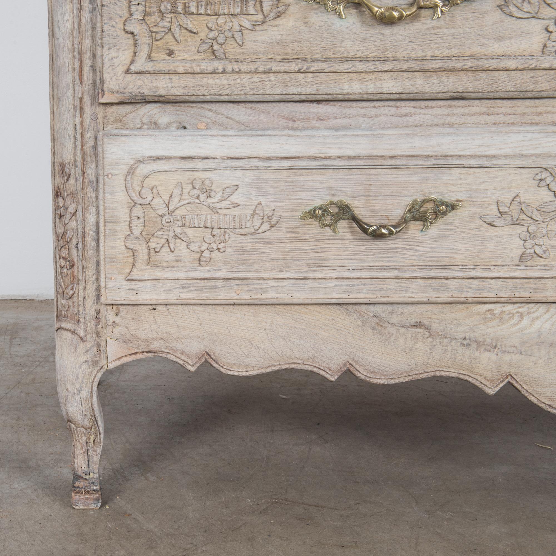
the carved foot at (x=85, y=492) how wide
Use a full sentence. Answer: Width-wise, the carved foot at (x=85, y=492) comes in at 0.033 m.
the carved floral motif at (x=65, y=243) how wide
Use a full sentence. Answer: Width-wise, the carved floral motif at (x=65, y=243) comes in at 0.021 m.
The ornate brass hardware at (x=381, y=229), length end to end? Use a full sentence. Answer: At full length, the ornate brass hardware at (x=381, y=229) measures close to 0.163 m.
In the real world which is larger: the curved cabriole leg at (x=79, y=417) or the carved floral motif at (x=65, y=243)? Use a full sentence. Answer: Judging true size, the larger of the curved cabriole leg at (x=79, y=417) and the carved floral motif at (x=65, y=243) is the curved cabriole leg.
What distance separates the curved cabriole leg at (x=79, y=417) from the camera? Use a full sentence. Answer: The curved cabriole leg at (x=79, y=417) has a depth from the camera of 0.983 m.
